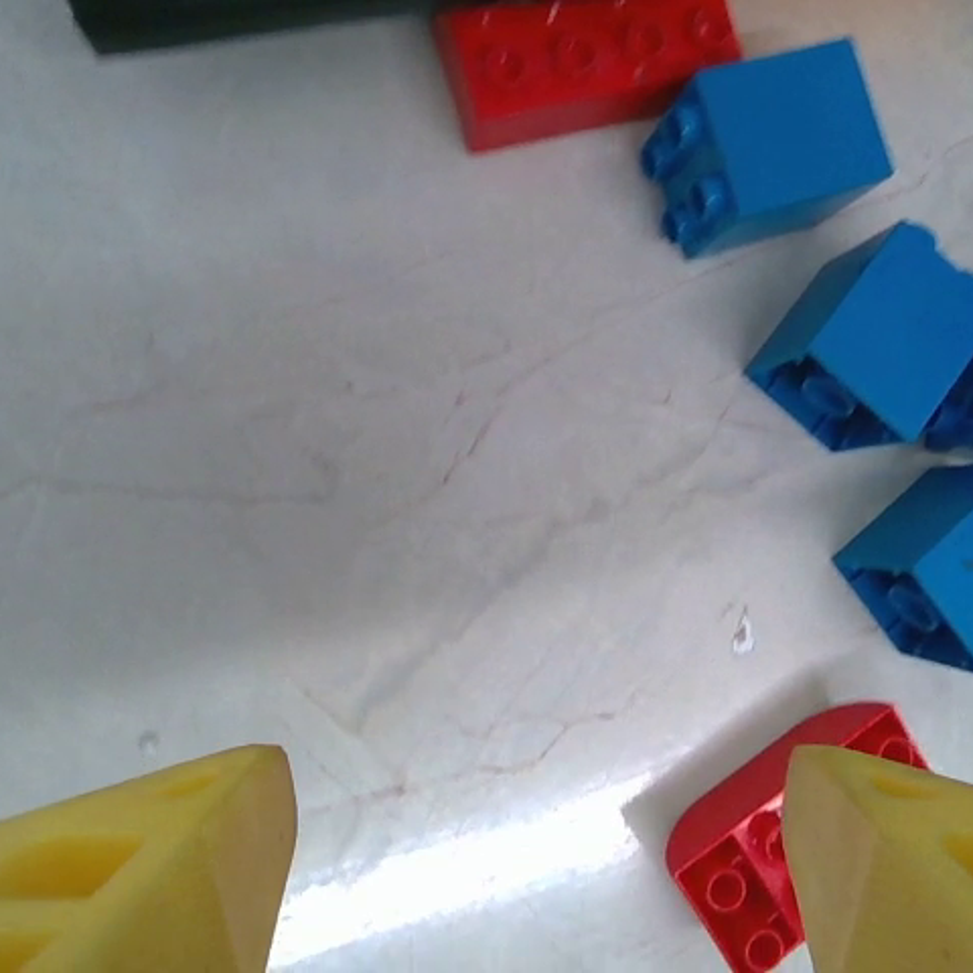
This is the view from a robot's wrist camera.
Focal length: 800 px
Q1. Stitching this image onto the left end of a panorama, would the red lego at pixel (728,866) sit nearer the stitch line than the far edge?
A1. yes

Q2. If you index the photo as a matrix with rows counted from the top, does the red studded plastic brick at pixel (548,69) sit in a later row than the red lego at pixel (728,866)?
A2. no

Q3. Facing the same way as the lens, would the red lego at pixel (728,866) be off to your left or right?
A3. right

